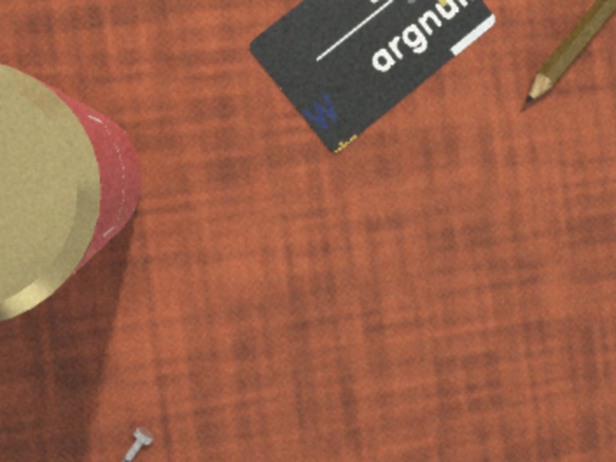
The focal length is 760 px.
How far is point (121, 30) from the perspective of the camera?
27.5cm

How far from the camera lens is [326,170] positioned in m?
0.291

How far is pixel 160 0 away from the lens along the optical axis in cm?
27.6

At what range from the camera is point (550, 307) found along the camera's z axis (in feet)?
1.017

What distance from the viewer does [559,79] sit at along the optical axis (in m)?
0.296

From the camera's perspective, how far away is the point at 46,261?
149mm

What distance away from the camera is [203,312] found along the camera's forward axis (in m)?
0.289
